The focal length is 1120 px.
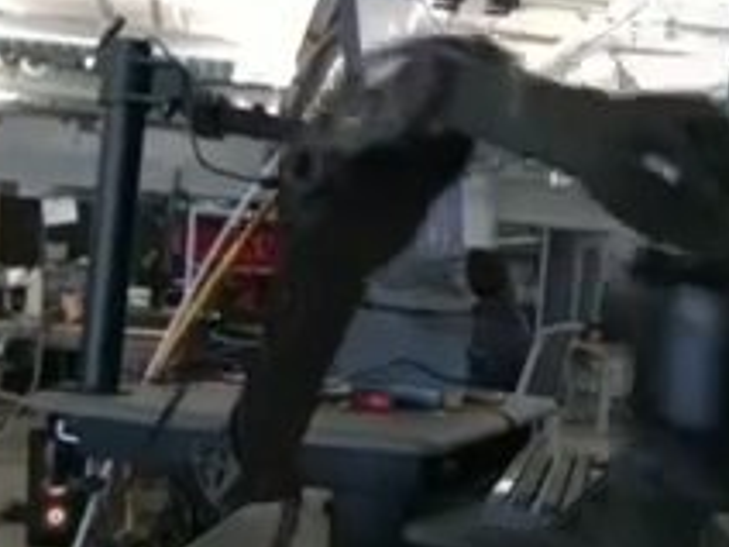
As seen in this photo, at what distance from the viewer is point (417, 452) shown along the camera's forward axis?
109.0 cm

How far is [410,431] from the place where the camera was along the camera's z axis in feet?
3.866

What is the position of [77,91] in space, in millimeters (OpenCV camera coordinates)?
(-1291, -813, 5146)

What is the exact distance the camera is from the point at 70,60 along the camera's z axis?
16.926 ft

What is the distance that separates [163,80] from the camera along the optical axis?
3.874ft

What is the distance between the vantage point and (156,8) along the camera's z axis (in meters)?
5.268

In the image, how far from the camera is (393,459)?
1078 mm

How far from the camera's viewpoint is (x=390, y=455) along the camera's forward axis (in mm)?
1079

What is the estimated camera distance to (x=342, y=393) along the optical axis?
1349 mm

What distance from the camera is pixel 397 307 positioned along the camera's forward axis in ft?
4.595
